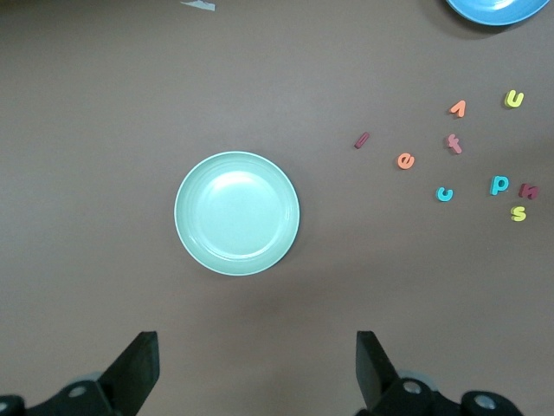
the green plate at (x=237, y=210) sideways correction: 6 cm to the left
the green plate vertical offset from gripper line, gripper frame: 3 cm up
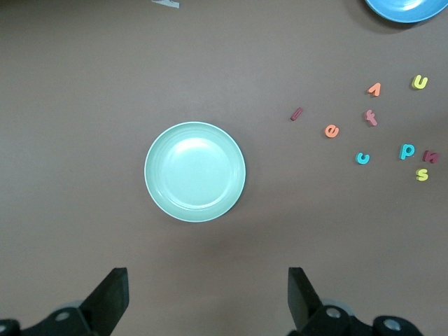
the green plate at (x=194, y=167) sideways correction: 5 cm to the left
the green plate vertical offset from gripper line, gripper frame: 4 cm up
